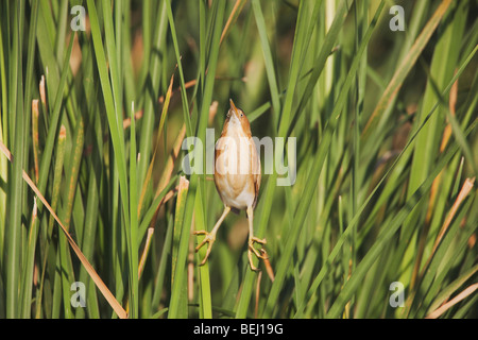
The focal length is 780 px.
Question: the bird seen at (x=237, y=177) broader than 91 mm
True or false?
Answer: false

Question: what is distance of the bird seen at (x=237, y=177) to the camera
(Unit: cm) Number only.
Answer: 105.0

